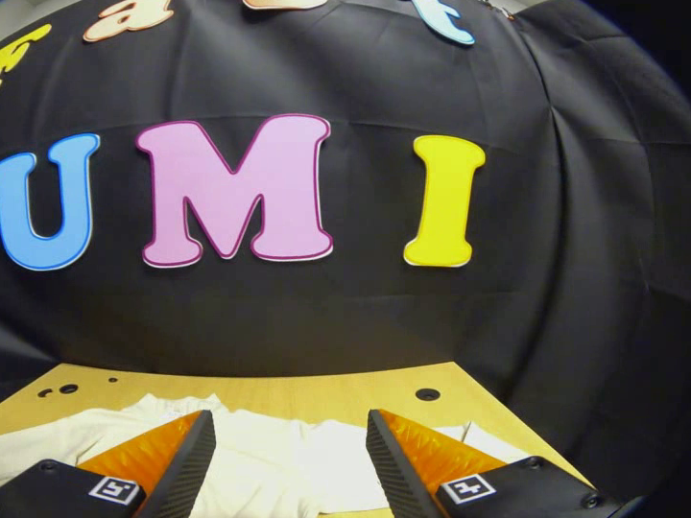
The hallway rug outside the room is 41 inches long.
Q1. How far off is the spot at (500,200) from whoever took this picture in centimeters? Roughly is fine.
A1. 66 cm, roughly.

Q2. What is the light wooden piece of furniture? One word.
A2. Table

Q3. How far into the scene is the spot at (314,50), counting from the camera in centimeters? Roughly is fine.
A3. Roughly 50 cm.

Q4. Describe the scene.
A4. A two-fingered gripper with orange pads and black-and-white square markers reaches over a light wooden table with white fabric lying on it. Behind the table hangs a black cloth backdrop decorated with large, colorful cut-out letters.

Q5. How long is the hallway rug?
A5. 41 inches

